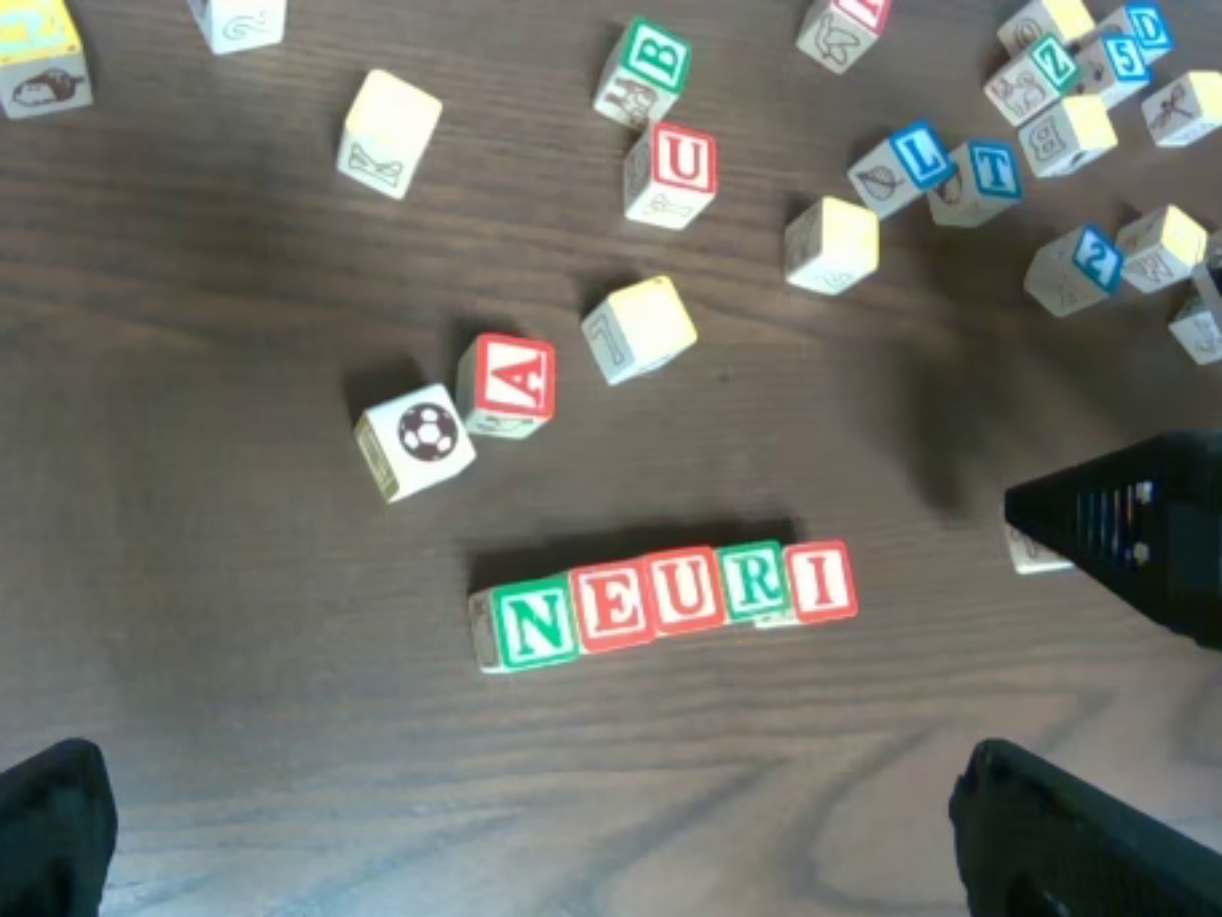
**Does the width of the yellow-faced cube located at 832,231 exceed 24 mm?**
yes

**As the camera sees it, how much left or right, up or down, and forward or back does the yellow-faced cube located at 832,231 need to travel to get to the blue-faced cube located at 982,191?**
88 mm right, 32 mm up, 39 mm forward

